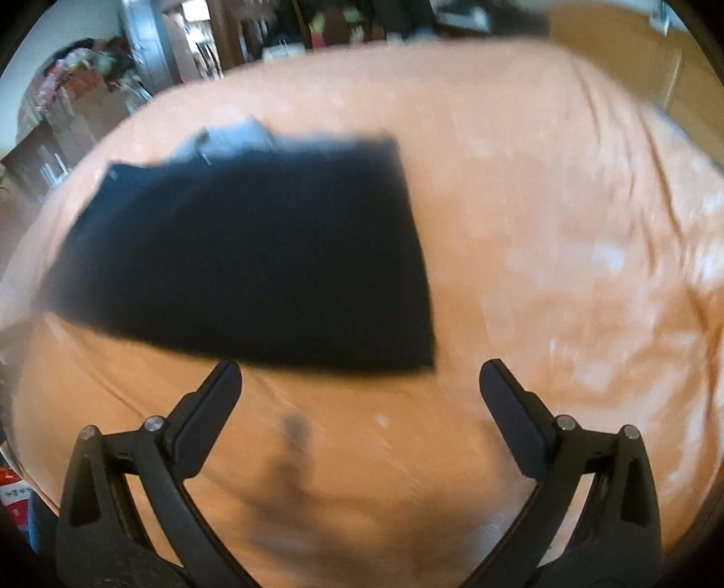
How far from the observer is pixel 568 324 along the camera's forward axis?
0.154 meters

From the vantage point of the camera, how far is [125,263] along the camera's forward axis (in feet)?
0.631

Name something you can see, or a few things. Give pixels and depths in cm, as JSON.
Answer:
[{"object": "dark navy folded garment", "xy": [254, 258], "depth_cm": 18.9}, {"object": "orange bedspread", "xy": [566, 253], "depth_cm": 18.9}]

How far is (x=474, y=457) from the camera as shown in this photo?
0.121 meters

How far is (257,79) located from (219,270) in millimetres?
728

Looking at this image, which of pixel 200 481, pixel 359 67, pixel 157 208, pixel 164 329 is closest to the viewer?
pixel 200 481

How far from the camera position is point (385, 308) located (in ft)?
0.542

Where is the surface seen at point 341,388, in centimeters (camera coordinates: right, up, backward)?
(-1.0, -6.0, -14.5)

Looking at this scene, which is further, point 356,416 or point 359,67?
point 359,67

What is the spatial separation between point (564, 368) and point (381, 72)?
0.679 m

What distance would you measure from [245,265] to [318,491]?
15.5cm

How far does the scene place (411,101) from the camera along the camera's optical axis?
38.1 centimetres

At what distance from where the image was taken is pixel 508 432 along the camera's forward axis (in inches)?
2.80

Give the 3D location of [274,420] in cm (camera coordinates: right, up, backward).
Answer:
(-4.8, -7.9, -13.5)

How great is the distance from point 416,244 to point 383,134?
0.201 meters

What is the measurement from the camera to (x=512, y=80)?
43.5 cm

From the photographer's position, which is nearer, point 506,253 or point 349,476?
point 349,476

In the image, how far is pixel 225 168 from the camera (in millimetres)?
270
